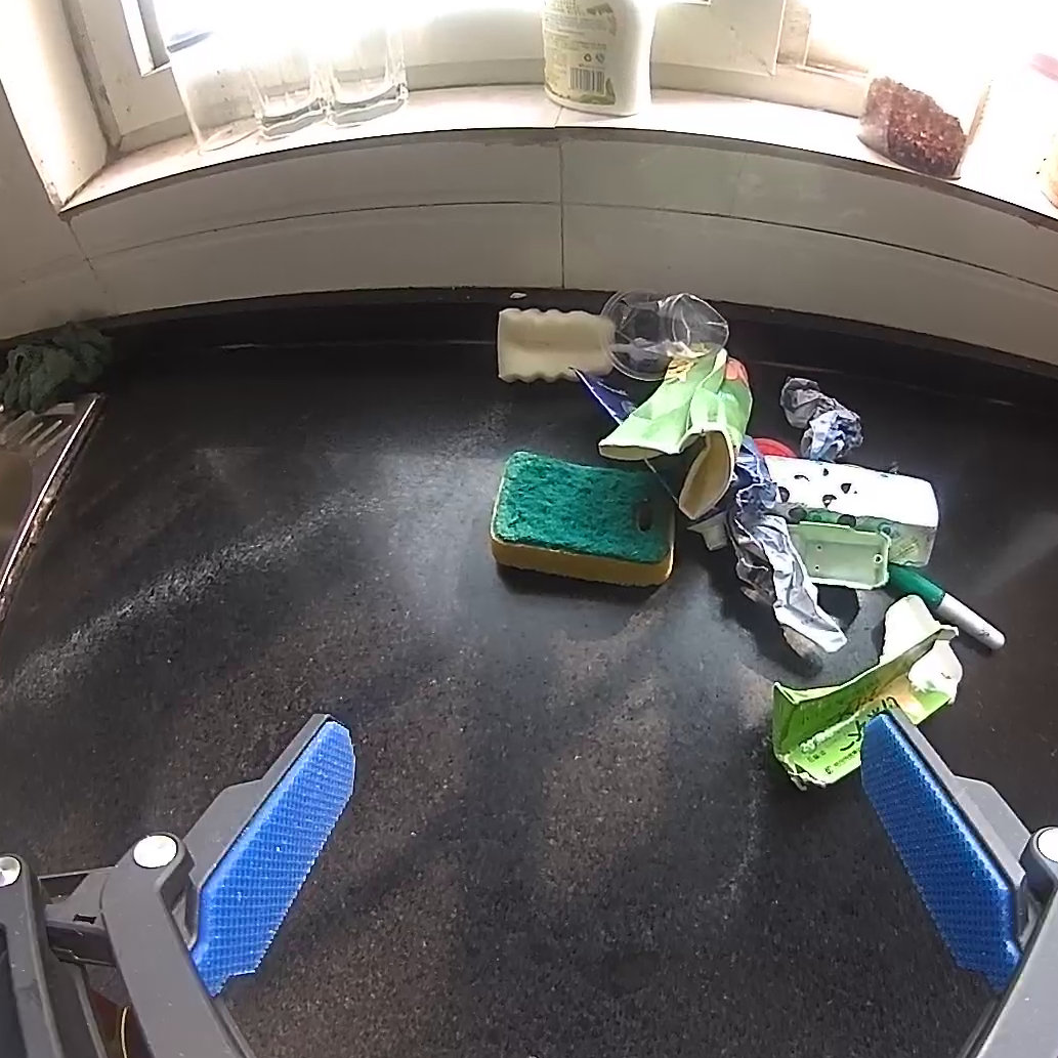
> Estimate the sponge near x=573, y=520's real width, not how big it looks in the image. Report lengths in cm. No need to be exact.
About 7 centimetres.
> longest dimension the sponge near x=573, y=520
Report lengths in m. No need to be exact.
0.10 metres, roughly.
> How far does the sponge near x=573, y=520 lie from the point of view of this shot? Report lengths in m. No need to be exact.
Looks like 0.35 metres.
